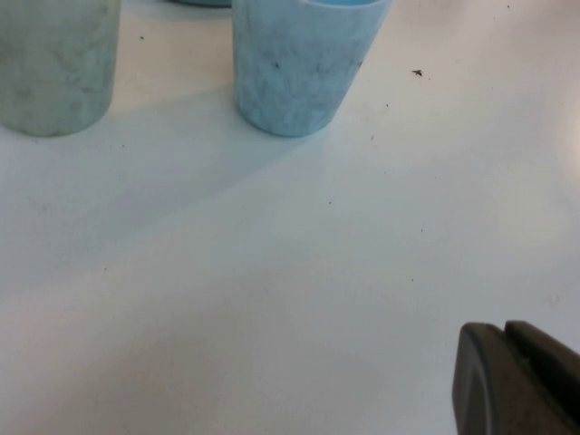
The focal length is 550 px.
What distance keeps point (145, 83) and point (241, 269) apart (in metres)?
0.132

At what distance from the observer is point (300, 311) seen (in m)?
0.231

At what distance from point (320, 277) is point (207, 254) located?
0.168ft

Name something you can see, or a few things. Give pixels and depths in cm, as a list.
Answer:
- light blue cup (295, 63): 25.1 cm

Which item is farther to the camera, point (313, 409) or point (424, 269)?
point (424, 269)

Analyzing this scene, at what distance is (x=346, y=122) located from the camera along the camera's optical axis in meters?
0.317

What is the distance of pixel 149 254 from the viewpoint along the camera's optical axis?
0.235m

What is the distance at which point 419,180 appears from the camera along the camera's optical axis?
0.297m

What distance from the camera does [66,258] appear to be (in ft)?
0.742

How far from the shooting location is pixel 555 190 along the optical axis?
0.314 metres

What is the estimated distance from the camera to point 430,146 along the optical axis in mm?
317

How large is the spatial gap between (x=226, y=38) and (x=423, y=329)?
219mm

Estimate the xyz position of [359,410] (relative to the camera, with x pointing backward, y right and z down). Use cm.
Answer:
(-21.0, 2.8, 7.1)

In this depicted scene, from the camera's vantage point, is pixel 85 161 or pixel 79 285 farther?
pixel 85 161

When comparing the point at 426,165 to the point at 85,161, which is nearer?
the point at 85,161

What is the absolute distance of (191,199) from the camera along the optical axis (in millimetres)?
258

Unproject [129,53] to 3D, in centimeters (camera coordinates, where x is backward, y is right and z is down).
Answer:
(-32.1, -9.2, -10.0)

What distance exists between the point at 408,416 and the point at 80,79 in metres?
0.198
